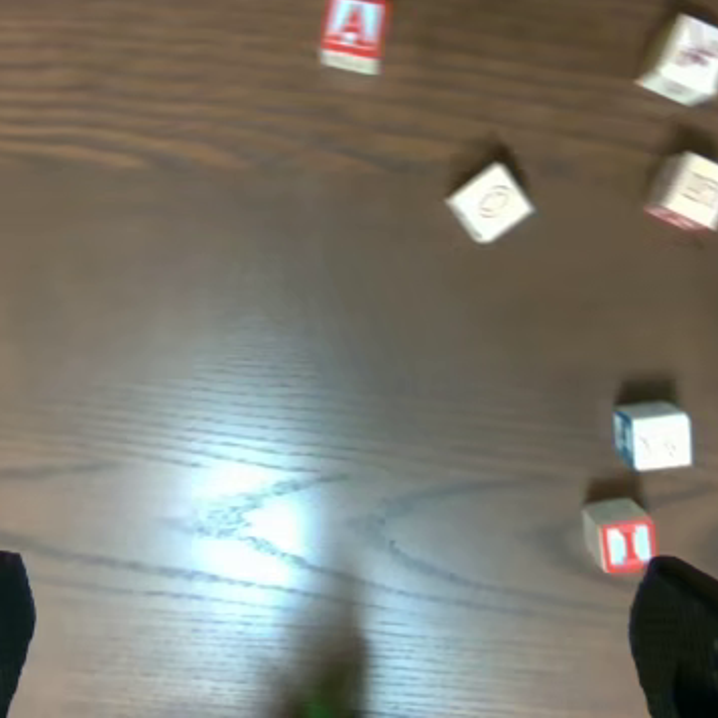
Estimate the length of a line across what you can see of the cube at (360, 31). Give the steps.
Physical size ≈ 3.1 cm
Edges: (324, 25), (383, 36)
Size in pixels = sqrt((383 - 324)^2 + (36 - 25)^2) = 60 px
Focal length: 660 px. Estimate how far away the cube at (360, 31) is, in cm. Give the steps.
Distance from the camera = focal length * physical size / size in pixels = 660 * 3.1 / 60 = 34.1 cm
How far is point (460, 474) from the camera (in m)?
0.401
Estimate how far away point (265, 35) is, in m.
0.364
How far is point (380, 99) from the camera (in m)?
0.367
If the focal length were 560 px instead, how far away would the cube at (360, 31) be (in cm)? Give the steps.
Distance from the camera = focal length * physical size / size in pixels = 560 * 3.1 / 60 = 28.9 cm
